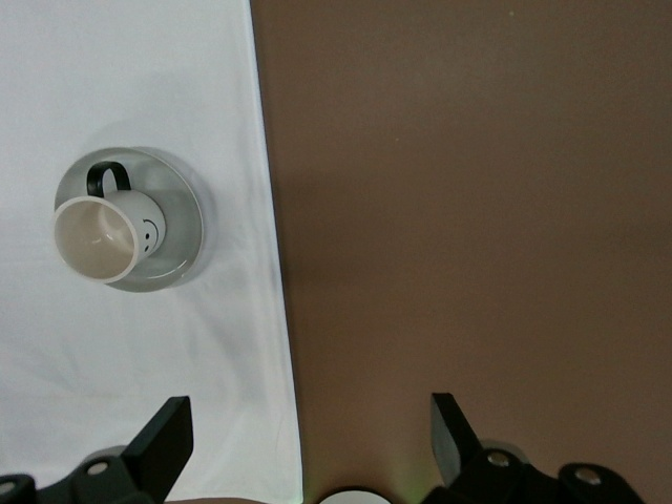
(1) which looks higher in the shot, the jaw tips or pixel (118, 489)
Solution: the jaw tips
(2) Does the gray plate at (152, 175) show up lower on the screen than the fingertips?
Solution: no
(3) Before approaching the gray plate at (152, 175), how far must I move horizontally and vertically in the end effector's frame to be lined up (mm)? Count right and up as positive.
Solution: -213, 115
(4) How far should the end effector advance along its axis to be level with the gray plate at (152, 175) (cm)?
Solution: 35
